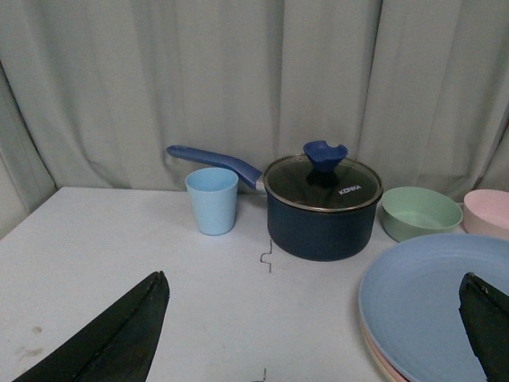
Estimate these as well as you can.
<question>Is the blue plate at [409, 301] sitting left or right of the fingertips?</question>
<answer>Measured against the claw, the blue plate at [409, 301] lies right.</answer>
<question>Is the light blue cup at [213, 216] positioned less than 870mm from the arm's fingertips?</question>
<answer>Yes</answer>
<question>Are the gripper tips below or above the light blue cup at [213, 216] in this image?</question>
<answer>In the image, the gripper tips are below the light blue cup at [213, 216].</answer>
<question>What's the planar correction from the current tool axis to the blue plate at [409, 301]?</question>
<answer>The in-plane displacement from the gripper axis to the blue plate at [409, 301] amounts to 152mm right and 248mm down.</answer>
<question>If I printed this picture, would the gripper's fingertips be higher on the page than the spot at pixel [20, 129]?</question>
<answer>No.</answer>
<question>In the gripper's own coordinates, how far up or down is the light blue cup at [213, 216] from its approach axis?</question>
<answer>For the arm to point straight at the light blue cup at [213, 216], its up/down shift in the gripper's own frame is 213mm down.</answer>
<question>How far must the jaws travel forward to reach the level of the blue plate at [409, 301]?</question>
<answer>In the gripper's forward direction, the gap from the tips to the blue plate at [409, 301] measures 229mm.</answer>
